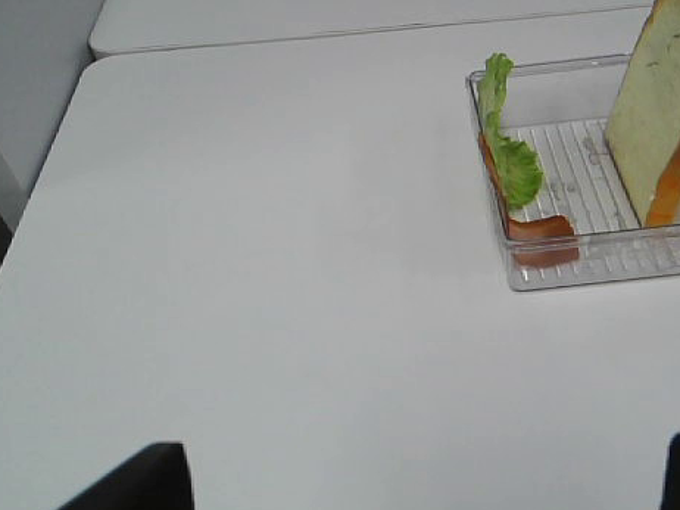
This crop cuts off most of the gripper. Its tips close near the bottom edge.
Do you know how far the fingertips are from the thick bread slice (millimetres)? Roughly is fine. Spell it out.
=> four hundred one millimetres
